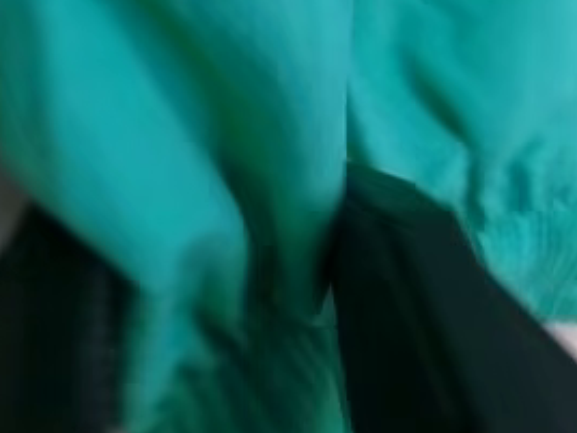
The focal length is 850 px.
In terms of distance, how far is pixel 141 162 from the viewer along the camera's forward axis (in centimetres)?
7.0

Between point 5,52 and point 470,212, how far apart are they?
0.073 meters

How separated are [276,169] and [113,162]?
0.70 inches

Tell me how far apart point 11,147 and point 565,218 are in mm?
88

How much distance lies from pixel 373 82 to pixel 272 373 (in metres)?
0.037

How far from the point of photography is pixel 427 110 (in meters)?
0.111

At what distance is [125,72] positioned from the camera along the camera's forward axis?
68mm

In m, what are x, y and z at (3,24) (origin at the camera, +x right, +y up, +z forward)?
(-0.022, 0.015, 0.062)

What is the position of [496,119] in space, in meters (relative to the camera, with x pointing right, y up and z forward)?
(0.026, 0.013, 0.113)

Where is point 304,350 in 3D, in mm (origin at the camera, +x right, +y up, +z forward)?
(1, -14, 92)

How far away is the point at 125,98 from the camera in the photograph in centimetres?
6.9

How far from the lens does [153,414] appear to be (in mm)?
86

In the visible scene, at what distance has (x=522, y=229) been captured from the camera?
0.413 feet

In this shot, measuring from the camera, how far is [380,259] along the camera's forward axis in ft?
0.248

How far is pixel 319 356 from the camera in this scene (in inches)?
3.67

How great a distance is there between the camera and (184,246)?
0.246ft
